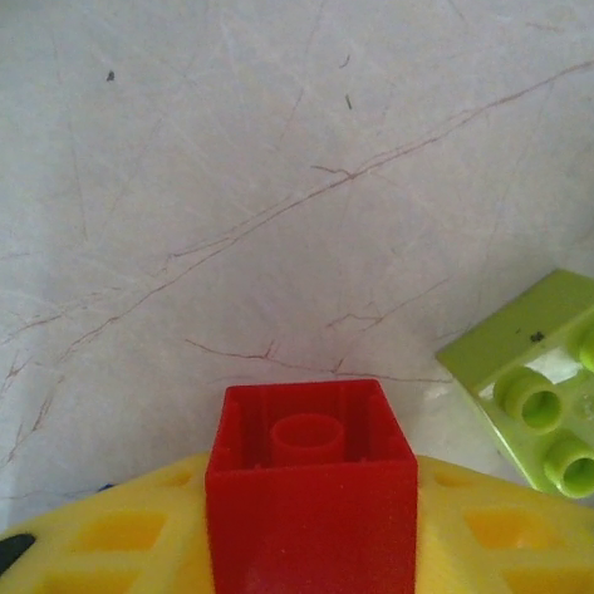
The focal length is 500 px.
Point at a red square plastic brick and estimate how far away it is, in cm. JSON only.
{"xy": [312, 474], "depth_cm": 7.1}
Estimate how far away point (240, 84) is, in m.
0.088
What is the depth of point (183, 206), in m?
0.092
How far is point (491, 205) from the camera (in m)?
0.097
